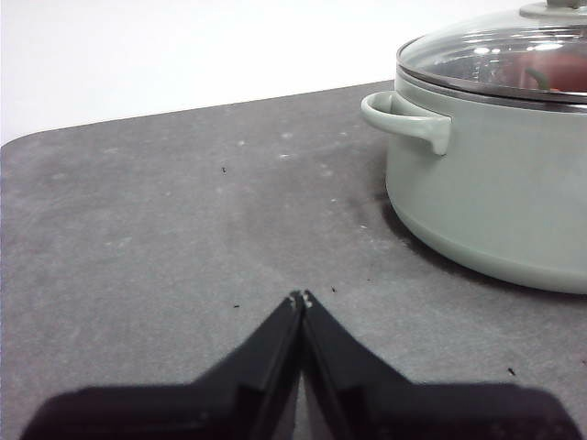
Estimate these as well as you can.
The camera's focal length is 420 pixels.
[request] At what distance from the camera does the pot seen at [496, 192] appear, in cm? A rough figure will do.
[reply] 25
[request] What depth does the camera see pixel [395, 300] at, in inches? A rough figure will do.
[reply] 12
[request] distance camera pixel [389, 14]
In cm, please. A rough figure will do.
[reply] 76
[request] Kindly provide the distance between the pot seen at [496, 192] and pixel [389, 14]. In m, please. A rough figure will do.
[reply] 0.62
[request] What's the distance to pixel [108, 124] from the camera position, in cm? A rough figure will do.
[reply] 72
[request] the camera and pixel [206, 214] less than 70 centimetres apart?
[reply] Yes.
